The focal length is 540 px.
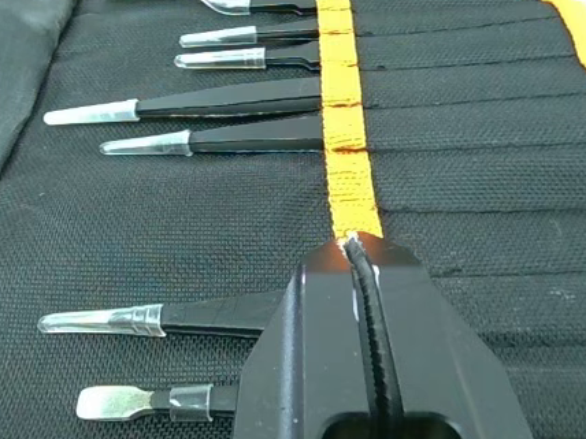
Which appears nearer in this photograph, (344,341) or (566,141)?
(344,341)

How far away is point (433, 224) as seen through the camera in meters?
0.118

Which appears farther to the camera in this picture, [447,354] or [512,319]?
[512,319]

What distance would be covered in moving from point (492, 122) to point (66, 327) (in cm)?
10.9

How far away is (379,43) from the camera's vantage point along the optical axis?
155mm

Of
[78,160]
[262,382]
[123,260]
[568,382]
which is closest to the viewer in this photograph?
[262,382]

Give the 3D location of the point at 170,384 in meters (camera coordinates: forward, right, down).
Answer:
(0.103, -0.023, 0.032)

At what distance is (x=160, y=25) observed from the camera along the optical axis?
0.574 feet

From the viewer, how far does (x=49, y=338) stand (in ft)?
0.360

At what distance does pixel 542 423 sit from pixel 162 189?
0.094 metres

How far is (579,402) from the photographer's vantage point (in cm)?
9.3

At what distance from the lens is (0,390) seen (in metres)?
0.105

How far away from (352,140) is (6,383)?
9.1 centimetres

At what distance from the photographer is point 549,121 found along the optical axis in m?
0.132

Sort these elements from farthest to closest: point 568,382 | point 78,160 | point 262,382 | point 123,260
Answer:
point 78,160
point 123,260
point 568,382
point 262,382

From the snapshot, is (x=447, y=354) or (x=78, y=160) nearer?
(x=447, y=354)

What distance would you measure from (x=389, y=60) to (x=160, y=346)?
0.320 ft

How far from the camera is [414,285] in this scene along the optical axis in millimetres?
78

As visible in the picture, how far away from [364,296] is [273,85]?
0.084 metres

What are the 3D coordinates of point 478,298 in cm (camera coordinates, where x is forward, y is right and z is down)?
(10.6, 3.7, 1.6)

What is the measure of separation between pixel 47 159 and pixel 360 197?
0.084 m

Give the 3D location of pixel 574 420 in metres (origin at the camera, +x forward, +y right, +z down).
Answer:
(0.092, 0.049, 0.035)

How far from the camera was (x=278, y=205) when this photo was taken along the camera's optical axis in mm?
124
